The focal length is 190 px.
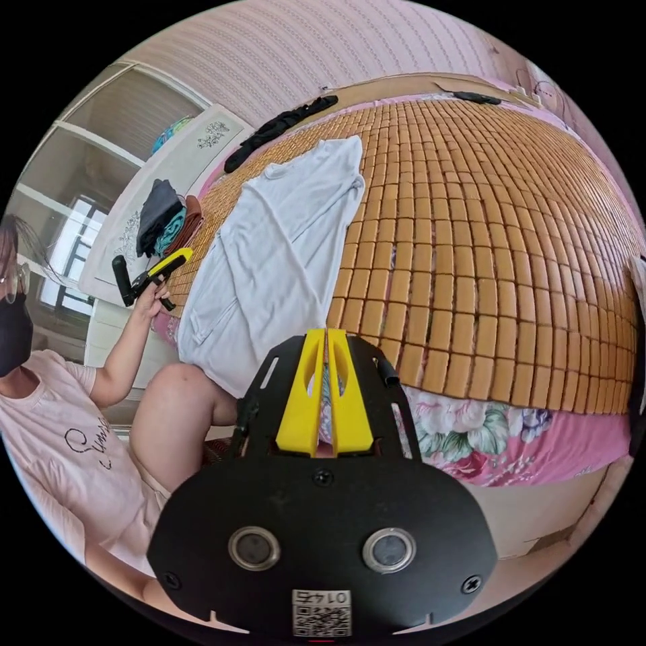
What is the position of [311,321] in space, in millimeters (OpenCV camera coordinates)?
(-15, -9, 212)

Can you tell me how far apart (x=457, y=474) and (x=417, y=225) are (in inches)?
10.54

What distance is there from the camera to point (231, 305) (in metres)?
0.31

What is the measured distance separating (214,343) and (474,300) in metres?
0.39

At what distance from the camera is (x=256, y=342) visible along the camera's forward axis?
25.3 centimetres

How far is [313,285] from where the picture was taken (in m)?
0.23

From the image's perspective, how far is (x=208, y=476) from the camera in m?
0.04

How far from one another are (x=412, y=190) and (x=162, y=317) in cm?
84.3

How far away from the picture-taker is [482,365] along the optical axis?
0.13m

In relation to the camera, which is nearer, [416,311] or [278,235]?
[416,311]

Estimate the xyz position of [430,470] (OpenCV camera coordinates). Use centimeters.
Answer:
(3.2, 4.3, 4.3)

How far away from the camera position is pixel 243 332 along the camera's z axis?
0.28 meters

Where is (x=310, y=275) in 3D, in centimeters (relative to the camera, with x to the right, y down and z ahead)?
(-1.8, -7.0, 23.6)

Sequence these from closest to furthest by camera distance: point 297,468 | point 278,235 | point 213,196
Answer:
point 297,468 → point 278,235 → point 213,196

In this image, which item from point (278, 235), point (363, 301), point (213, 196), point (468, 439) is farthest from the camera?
point (213, 196)

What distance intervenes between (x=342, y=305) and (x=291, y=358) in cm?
12.8

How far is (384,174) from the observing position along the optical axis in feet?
0.75

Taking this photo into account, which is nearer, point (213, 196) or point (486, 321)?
point (486, 321)

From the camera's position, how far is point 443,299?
157mm

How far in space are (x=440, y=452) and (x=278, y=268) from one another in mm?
305

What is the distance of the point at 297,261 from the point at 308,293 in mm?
61

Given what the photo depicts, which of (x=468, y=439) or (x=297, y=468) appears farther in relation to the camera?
(x=468, y=439)

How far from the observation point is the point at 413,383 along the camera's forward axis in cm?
15.7
